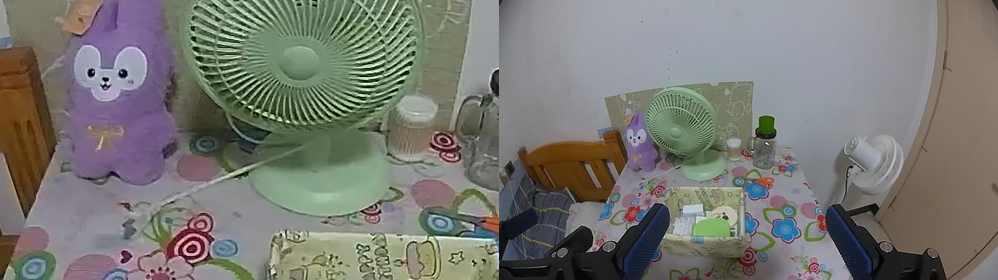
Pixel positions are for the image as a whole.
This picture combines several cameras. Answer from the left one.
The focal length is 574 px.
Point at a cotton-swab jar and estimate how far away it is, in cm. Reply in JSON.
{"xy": [414, 123], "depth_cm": 69.2}
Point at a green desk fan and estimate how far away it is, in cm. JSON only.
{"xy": [306, 60], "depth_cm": 47.6}
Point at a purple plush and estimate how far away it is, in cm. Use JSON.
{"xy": [117, 85], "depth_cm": 62.2}
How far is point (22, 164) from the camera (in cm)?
73.7
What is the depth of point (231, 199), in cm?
66.6
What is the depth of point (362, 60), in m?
0.48
